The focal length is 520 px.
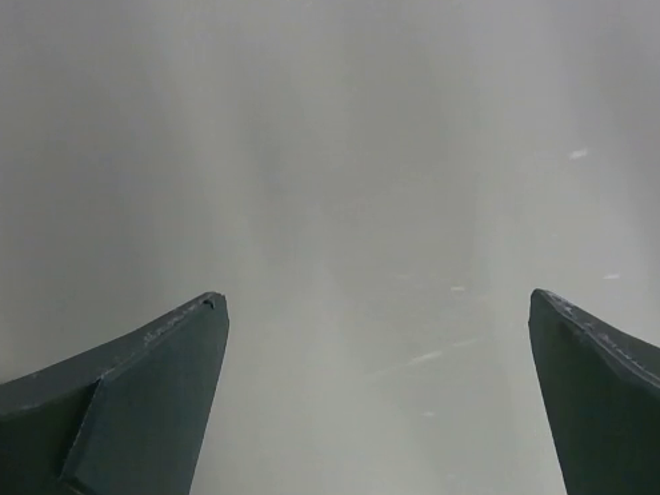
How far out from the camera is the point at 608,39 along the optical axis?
1.400 ft

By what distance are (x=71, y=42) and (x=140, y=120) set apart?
58 millimetres

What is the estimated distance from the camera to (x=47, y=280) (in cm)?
31.2

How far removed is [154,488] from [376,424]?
0.921 feet

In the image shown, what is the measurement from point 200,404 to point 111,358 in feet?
0.126

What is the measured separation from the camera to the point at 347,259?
36.2 cm

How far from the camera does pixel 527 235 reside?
40.3cm

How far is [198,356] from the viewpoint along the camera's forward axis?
0.425 ft

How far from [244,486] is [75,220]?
196mm

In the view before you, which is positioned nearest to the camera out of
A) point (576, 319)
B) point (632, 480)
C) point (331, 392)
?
point (632, 480)

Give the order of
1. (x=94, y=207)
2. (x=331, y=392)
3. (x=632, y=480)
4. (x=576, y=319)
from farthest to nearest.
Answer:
(x=331, y=392) > (x=94, y=207) > (x=576, y=319) > (x=632, y=480)

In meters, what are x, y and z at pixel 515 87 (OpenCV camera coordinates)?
(0.147, -0.127, 0.400)

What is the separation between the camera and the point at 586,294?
41.9 centimetres

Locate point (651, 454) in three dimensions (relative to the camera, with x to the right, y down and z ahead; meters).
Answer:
(0.051, 0.033, 0.079)

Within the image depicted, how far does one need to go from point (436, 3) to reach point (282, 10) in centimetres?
11.9

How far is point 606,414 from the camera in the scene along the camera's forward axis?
0.095 m

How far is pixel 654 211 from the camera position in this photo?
440 mm

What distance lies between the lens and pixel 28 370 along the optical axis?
31.0 cm

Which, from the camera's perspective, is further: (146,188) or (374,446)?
(374,446)

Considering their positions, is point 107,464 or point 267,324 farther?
point 267,324

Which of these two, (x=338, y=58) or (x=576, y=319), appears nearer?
(x=576, y=319)

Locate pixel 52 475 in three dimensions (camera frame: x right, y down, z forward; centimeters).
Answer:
(-3.8, 3.1, 7.5)

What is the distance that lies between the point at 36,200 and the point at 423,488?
319 mm
